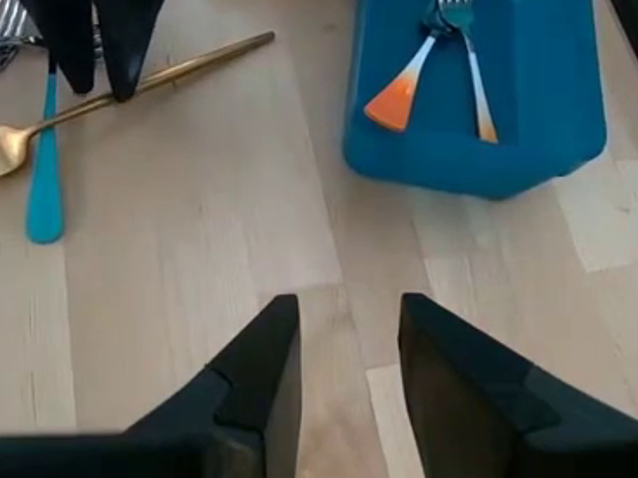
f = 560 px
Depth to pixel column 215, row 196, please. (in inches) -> 12.0 in
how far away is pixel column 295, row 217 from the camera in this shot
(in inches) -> 12.2 in
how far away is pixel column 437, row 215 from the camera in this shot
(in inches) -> 12.8 in
